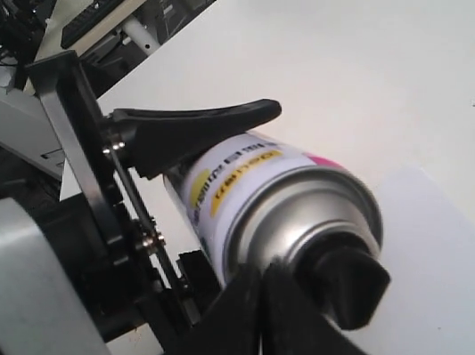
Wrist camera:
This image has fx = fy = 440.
- I need to point straight at the black nozzle. How much left/right, how much up/down in mm? Positive means right and down.
= [24, -10]
